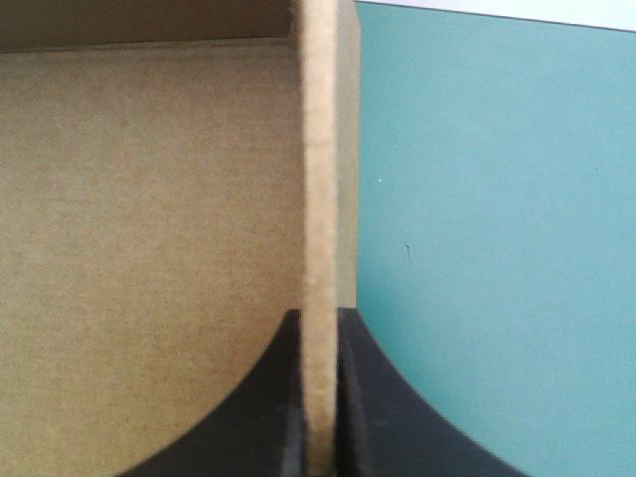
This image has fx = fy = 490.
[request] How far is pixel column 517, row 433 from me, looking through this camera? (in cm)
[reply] 32.3 centimeters or so.
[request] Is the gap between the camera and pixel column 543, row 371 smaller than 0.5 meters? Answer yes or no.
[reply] yes
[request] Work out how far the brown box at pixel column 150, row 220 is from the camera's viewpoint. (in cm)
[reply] It's about 17.5 centimeters away.
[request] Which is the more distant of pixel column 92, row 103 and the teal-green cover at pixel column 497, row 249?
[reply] The teal-green cover at pixel column 497, row 249 sits farther back.
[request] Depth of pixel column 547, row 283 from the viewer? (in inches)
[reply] I'd estimate 13.6 inches.
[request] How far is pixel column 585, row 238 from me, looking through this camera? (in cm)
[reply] 35.0 centimeters or so.
